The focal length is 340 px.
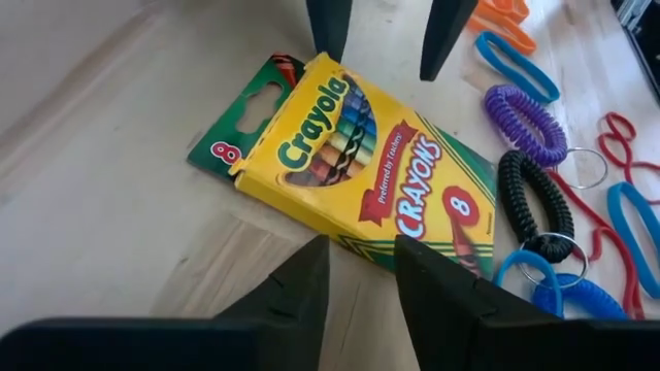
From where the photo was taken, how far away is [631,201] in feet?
0.69

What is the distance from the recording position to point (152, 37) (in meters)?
0.12

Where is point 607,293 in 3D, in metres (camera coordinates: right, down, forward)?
(0.131, 0.050, 0.157)

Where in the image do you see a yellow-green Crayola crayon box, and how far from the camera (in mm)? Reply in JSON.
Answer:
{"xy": [361, 164], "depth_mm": 118}

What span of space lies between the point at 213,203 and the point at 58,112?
50mm

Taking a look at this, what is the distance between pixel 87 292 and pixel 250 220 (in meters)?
0.04

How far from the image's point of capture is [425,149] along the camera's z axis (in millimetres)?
135

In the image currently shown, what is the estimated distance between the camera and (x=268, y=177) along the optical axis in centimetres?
10.2

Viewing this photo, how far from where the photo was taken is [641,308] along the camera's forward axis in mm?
160

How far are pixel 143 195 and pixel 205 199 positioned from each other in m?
0.02

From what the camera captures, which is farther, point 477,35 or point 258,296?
point 477,35

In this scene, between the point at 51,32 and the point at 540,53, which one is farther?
the point at 540,53

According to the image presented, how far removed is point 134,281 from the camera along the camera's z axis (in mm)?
83

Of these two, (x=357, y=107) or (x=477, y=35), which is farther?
(x=477, y=35)

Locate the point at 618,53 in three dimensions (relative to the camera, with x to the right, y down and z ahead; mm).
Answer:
(306, -146, 354)

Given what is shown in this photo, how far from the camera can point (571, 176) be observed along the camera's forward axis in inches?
7.65

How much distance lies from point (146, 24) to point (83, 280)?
93 millimetres

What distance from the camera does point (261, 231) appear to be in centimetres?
10.3
